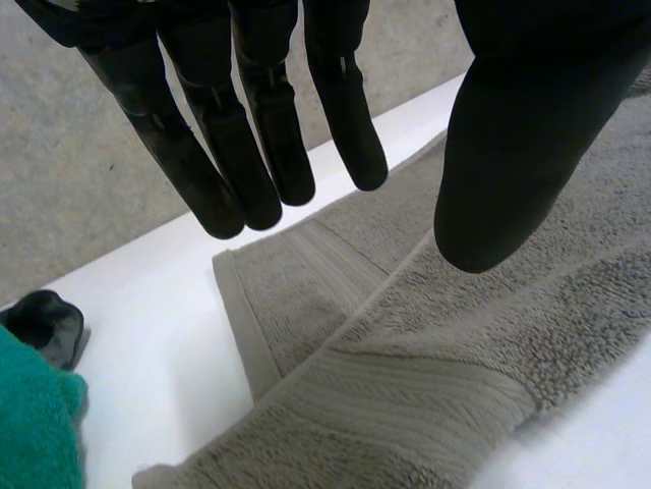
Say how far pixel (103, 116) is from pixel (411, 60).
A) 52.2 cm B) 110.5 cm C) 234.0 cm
A
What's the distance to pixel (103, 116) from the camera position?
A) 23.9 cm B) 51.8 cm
B
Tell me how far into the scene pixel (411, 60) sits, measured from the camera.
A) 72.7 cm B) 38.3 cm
A
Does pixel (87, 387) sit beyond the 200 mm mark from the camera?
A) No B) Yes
B
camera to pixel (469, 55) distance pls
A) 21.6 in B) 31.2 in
B
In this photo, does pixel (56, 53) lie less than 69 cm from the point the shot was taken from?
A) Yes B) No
A
